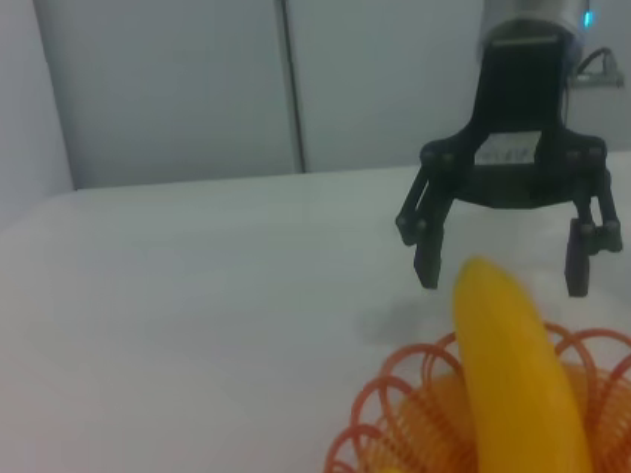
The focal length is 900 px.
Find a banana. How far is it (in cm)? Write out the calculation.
Pixel: (520, 393)
Opposite edges: (465, 383), (564, 370)
Span in the image = √((564 − 465)² + (383 − 370)²) = 100 px
Actual span ≈ 3.8 cm
Distance = focal length × actual span ÷ span in the image = 900 × 3.8 ÷ 100 = 34.2 cm
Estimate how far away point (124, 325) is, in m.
0.582
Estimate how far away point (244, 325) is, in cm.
55.5
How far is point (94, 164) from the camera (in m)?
0.935
